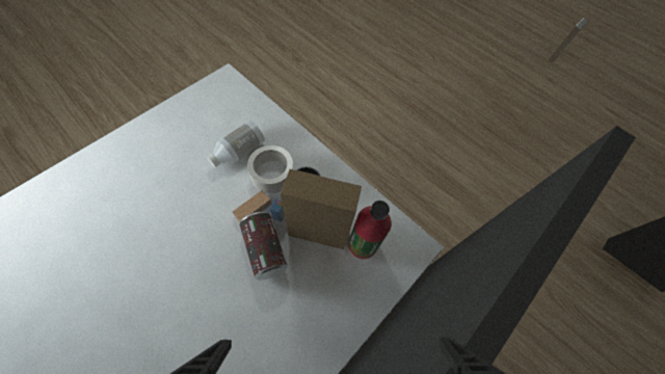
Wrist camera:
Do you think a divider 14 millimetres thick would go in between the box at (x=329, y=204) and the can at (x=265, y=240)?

Yes

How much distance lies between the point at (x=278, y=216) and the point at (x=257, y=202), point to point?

60 millimetres

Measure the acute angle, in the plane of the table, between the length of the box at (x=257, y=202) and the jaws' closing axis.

42°

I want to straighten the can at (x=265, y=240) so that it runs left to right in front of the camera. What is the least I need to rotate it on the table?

68°

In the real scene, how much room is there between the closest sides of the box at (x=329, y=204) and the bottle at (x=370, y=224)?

6 millimetres

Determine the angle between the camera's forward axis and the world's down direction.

27°

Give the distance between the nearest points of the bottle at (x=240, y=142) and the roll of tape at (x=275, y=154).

22 millimetres

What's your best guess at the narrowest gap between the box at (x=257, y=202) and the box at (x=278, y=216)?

17 millimetres

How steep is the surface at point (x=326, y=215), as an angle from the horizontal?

90°

